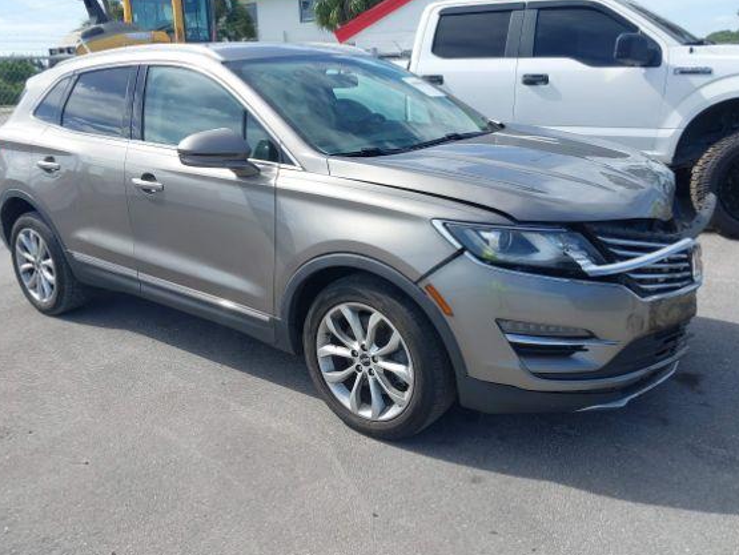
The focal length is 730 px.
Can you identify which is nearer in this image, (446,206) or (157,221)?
(446,206)

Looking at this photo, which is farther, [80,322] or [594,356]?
[80,322]

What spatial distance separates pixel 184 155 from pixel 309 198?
63 centimetres

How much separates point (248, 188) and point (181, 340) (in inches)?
60.4

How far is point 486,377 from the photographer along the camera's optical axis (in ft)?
9.68

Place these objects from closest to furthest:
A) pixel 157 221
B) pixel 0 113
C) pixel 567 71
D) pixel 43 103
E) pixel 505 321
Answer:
pixel 505 321
pixel 157 221
pixel 43 103
pixel 567 71
pixel 0 113

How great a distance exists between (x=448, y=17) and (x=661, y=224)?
4779 millimetres

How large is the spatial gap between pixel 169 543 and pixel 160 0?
649 inches

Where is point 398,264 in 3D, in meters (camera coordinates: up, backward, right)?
(0.06, -2.99, 0.12)

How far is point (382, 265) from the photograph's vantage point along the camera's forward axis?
10.00ft

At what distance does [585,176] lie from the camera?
325cm

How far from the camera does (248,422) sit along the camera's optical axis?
140 inches

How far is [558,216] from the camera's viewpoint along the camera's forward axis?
285cm

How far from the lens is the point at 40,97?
193 inches

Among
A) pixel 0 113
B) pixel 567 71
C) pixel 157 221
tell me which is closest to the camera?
pixel 157 221

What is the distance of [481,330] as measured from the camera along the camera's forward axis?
288cm

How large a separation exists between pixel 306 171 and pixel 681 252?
5.49 feet

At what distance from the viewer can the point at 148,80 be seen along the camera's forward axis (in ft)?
13.5

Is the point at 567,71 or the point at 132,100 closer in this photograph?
the point at 132,100

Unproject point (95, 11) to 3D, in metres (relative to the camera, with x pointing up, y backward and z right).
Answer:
(5.43, -14.55, -5.60)

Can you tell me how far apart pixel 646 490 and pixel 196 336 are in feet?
9.42

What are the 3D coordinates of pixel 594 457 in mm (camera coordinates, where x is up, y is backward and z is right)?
(-775, -3172, 970)

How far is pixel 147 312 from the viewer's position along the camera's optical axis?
518cm
